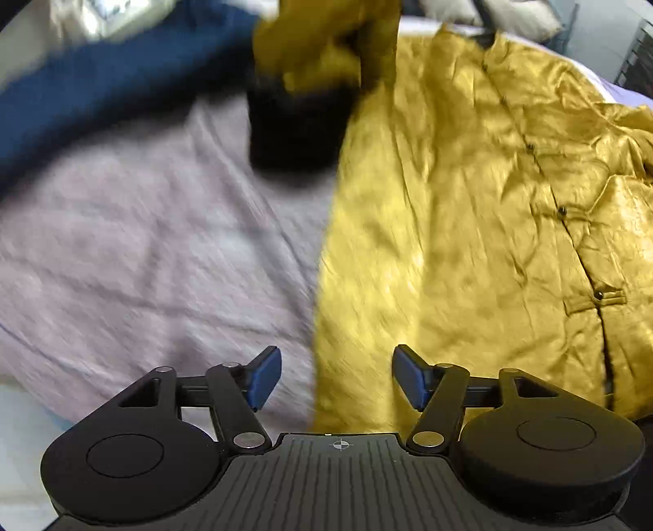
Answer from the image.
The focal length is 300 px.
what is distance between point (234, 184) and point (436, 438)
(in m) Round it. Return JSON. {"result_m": 0.27}
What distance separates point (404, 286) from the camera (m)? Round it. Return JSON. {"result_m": 0.20}
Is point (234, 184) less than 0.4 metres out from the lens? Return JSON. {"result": true}
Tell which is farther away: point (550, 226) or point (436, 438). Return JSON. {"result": "point (550, 226)"}
